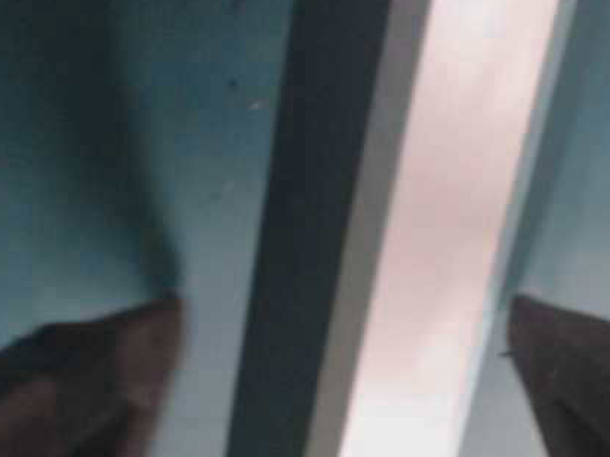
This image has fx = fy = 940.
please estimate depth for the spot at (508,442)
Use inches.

6.9

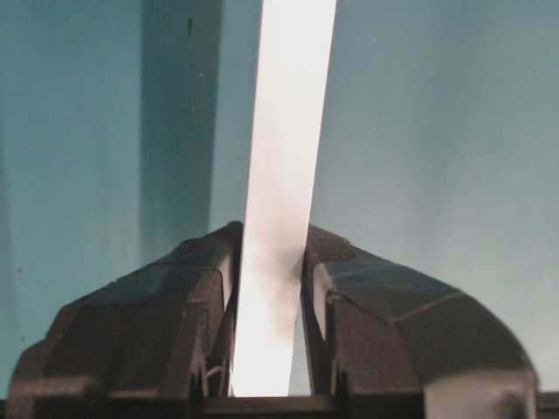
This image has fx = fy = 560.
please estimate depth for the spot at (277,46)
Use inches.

4.7

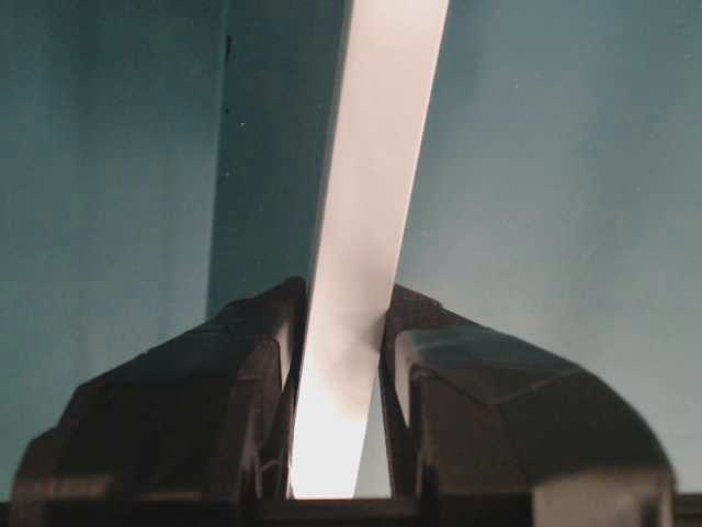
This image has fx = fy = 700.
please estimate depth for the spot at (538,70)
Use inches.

7.1

